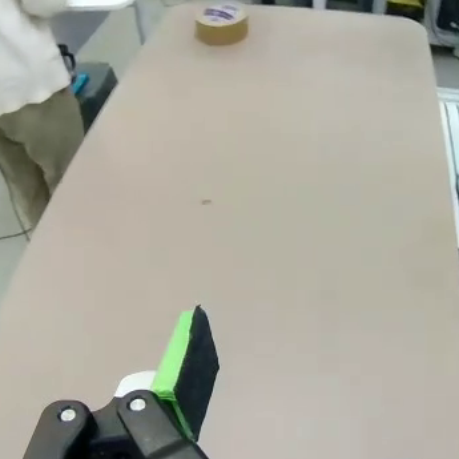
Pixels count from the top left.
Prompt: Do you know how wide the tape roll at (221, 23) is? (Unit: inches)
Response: approx. 4.2 inches

